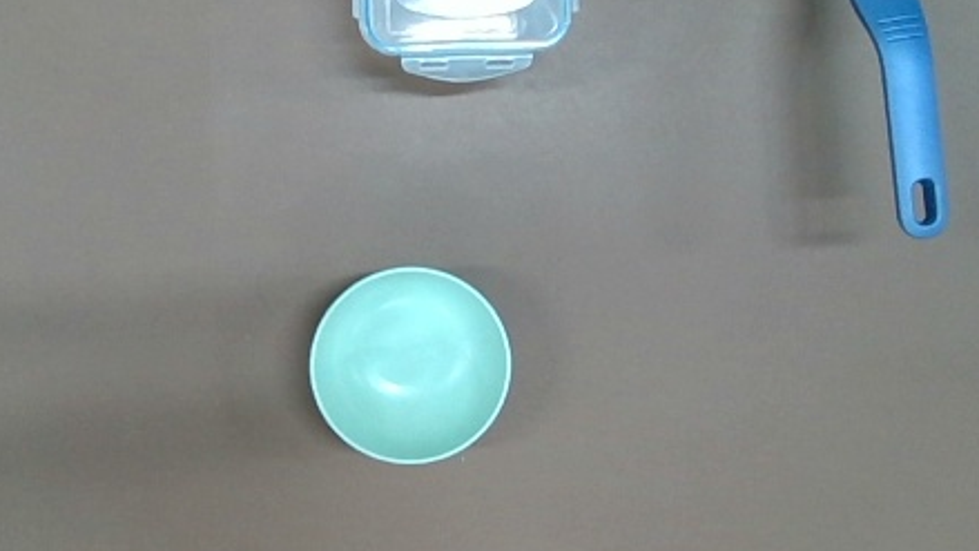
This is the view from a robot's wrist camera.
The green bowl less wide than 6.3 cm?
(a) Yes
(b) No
b
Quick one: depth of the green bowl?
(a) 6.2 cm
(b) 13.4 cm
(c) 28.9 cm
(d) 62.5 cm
d
